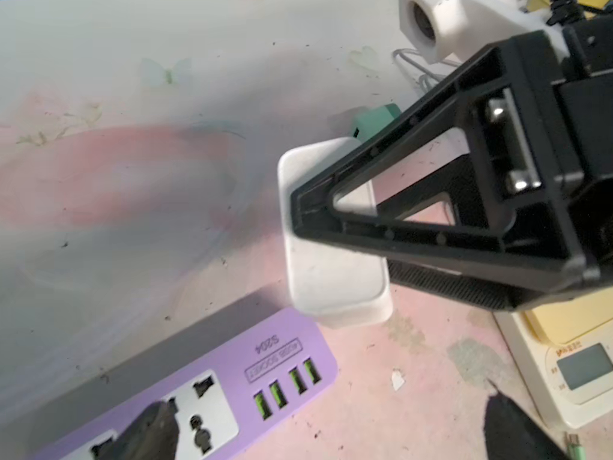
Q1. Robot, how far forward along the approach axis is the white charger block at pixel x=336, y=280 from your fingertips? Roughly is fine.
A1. Estimated 53 mm.

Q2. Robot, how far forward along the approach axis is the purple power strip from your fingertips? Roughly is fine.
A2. Estimated 93 mm.

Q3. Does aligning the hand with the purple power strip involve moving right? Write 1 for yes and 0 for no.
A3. 0

